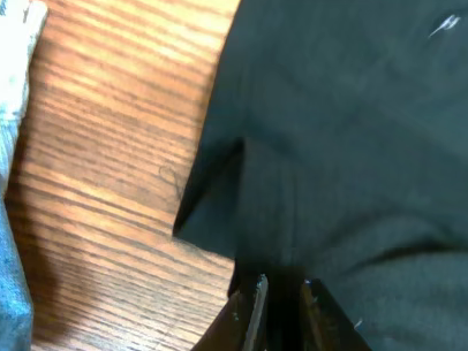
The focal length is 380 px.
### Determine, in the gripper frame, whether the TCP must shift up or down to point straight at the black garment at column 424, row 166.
Down.

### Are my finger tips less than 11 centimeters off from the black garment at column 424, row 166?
No.

